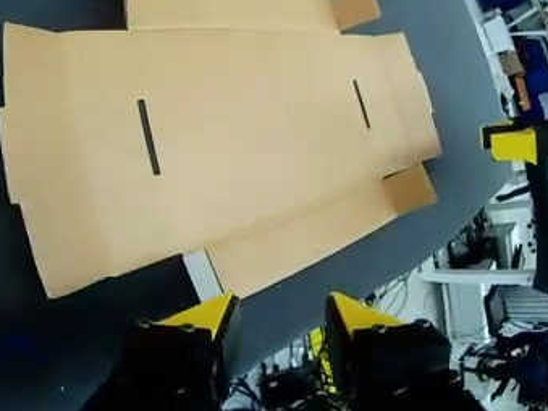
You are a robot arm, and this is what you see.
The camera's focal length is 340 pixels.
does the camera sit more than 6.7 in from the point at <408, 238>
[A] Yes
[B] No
A
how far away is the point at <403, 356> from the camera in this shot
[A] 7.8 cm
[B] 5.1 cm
A
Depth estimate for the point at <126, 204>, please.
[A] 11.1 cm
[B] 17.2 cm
B
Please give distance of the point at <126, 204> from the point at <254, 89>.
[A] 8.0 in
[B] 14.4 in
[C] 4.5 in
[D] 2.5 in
C
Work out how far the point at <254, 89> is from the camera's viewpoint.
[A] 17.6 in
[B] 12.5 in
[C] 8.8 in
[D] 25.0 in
C
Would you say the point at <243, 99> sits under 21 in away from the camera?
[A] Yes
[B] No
A
